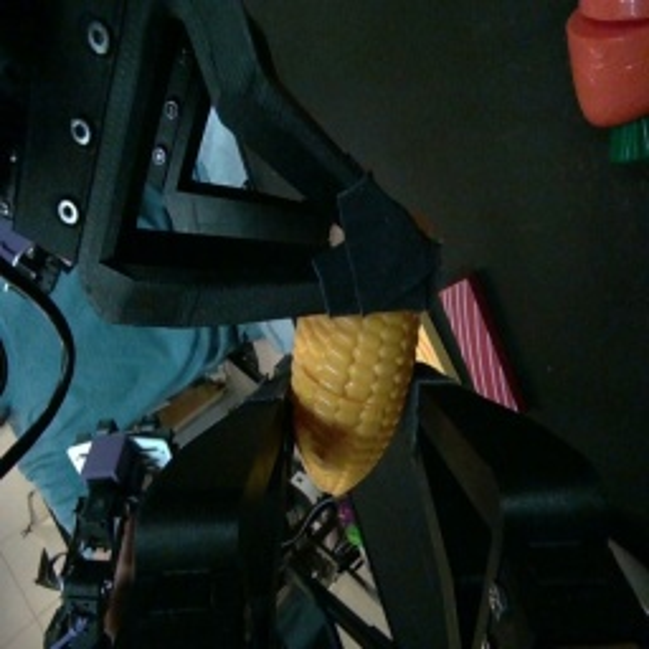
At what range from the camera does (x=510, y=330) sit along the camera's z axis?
0.847 ft

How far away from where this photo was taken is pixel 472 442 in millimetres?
83

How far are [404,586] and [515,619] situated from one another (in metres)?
0.503

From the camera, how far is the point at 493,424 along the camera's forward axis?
0.088m

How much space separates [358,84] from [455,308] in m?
0.142

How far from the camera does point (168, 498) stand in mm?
74

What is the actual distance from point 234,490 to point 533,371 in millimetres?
233

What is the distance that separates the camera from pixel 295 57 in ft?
1.114

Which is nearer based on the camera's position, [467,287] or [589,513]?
[589,513]

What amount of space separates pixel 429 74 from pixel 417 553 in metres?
0.391

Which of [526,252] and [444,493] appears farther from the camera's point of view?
[526,252]

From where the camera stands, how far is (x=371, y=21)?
269 mm

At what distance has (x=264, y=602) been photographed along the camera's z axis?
0.325 feet

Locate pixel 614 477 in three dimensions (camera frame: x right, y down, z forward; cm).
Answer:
(16.9, 6.8, 23.1)

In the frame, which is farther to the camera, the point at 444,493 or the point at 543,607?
the point at 444,493

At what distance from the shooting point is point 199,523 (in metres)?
0.071

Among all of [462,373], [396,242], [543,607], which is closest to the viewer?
[543,607]

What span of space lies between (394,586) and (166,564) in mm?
537

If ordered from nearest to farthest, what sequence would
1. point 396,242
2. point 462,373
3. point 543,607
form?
point 543,607
point 396,242
point 462,373

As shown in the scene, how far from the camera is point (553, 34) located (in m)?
0.192

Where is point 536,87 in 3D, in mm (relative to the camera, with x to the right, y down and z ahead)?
(109, -91, 204)

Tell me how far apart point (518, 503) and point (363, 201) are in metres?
0.058

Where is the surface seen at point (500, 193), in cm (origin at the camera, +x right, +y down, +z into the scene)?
(10.4, -5.7, 23.6)
